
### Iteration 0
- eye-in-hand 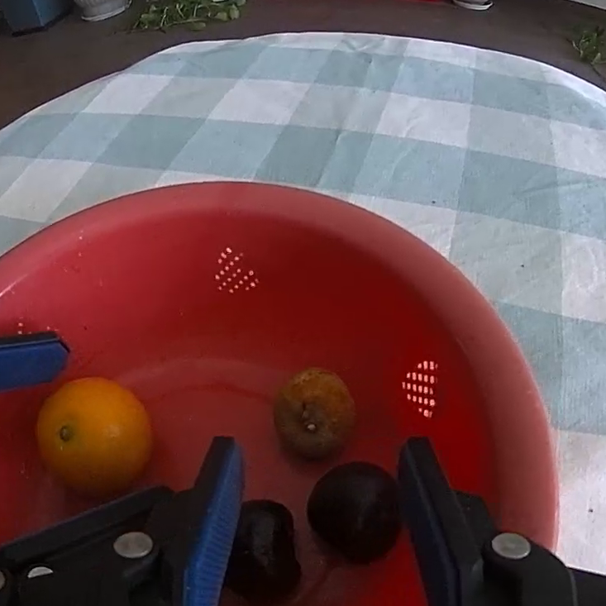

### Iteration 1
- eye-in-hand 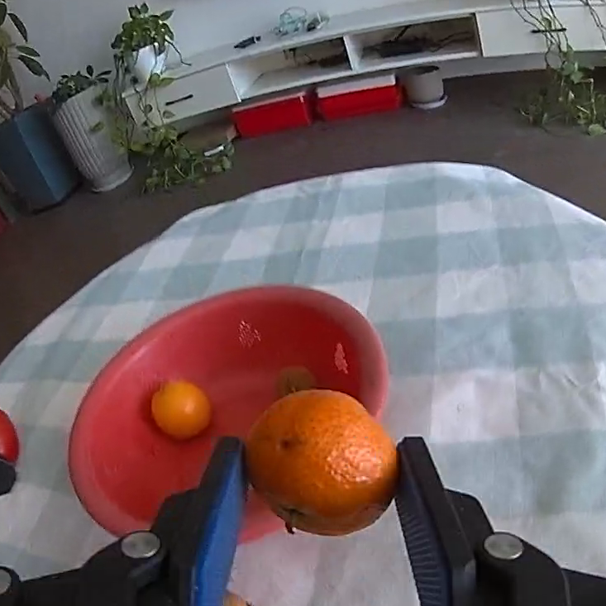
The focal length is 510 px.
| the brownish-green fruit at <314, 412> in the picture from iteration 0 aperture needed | 1.0 in |
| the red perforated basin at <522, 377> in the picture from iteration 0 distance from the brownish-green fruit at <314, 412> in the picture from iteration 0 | 2.5 in |
